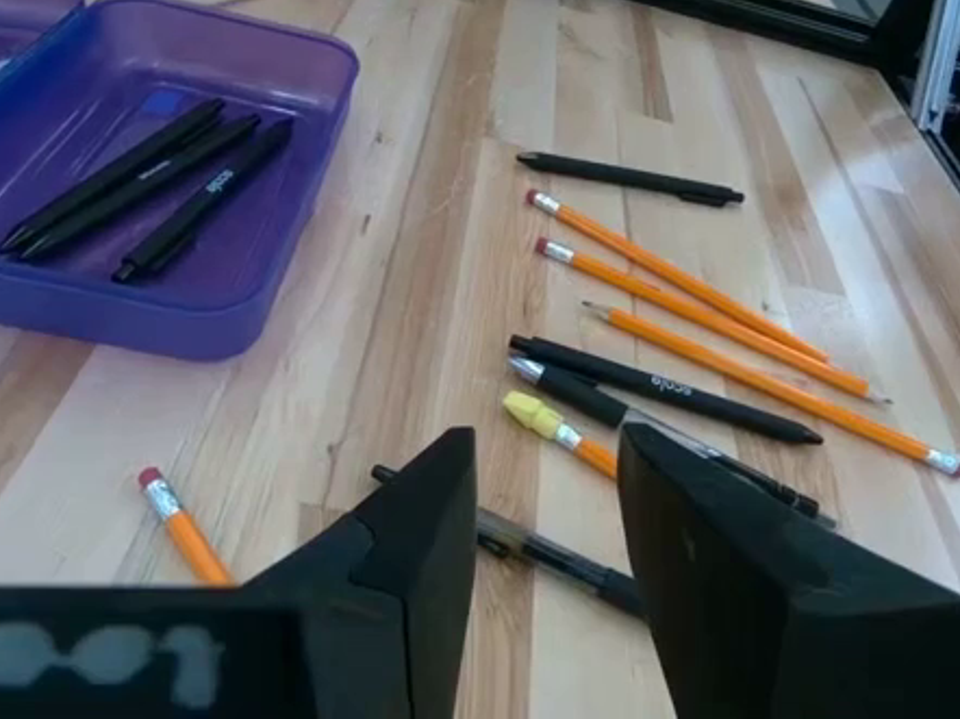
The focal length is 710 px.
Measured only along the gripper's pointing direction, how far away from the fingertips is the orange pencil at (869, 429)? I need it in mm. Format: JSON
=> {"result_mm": 192}
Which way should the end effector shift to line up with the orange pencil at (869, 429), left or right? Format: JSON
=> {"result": "right"}
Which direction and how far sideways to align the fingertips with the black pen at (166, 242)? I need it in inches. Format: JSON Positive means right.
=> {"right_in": -5.7}
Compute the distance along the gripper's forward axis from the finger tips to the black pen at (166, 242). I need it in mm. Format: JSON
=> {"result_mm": 189}
